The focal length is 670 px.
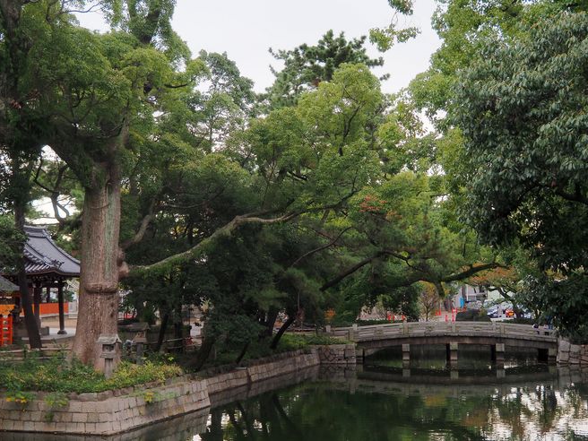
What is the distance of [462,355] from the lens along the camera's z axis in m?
37.5

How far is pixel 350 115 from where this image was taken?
21.3 metres

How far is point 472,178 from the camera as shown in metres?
11.3

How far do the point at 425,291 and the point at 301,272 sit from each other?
21403mm

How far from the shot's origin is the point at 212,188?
21.2 metres

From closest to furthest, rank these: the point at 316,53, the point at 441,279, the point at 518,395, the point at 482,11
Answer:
1. the point at 482,11
2. the point at 518,395
3. the point at 441,279
4. the point at 316,53

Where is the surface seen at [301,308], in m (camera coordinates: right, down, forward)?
(0.29, 3.31, 25.07)

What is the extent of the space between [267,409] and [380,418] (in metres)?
3.63

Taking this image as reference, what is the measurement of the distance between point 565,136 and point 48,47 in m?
10.9

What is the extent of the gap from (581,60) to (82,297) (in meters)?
13.5

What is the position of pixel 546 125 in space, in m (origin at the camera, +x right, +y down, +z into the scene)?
(3.68, -1.39, 9.79)

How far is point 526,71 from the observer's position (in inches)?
409

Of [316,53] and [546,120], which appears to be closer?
[546,120]

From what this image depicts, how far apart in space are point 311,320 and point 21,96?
1429 centimetres

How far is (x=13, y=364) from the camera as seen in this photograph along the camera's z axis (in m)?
17.1

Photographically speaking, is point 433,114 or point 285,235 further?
point 285,235

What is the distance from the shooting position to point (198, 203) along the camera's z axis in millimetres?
21579

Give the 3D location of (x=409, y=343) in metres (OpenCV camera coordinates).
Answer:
(5.69, 6.08, 33.06)

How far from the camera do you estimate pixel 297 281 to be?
2386cm

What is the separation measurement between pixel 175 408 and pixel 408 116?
10.3 metres

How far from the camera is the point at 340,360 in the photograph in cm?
3163

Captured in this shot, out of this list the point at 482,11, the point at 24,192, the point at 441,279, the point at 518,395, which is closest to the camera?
the point at 482,11
